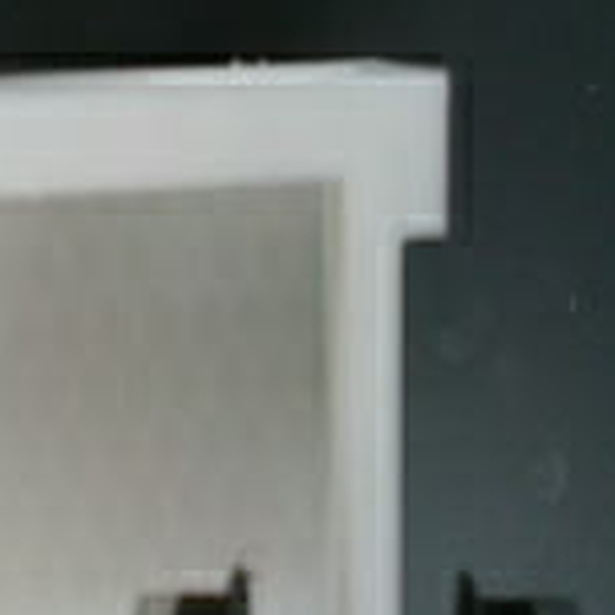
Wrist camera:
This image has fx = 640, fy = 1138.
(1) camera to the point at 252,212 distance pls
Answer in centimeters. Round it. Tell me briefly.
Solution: Somewhere near 14 centimetres.
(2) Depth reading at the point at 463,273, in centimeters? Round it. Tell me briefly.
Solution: 15 centimetres from the camera.
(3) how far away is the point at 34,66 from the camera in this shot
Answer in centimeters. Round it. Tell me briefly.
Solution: Around 14 centimetres.
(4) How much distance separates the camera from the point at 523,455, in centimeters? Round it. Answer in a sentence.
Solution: It's about 15 centimetres away.
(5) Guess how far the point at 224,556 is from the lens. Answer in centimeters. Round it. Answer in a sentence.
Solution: That's 15 centimetres.
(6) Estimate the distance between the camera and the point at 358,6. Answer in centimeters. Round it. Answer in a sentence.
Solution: It's roughly 14 centimetres from the lens.
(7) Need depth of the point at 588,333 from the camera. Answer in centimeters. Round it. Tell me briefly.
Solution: Maybe 15 centimetres.
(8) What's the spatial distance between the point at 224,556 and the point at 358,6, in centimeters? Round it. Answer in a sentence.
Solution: They're about 8 centimetres apart.
